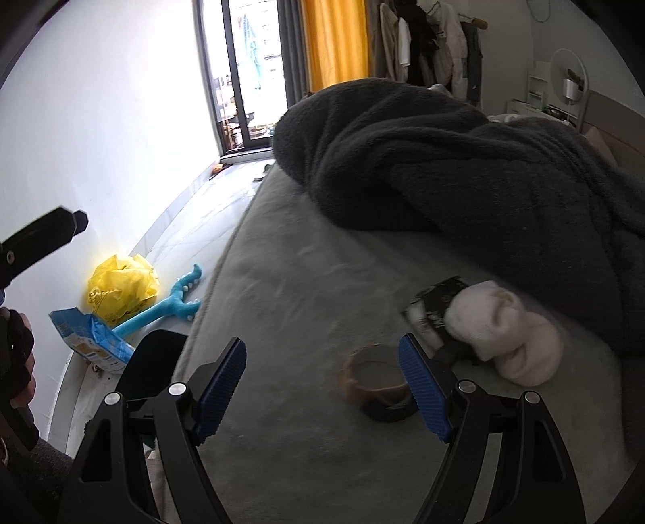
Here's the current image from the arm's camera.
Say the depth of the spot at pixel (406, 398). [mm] 135 mm
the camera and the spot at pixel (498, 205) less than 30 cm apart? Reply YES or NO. YES
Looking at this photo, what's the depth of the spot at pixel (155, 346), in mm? 409 mm
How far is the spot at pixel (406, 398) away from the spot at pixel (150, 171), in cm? 158.9 cm
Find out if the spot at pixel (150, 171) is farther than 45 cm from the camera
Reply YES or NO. YES
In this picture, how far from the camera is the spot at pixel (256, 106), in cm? 183.9 cm
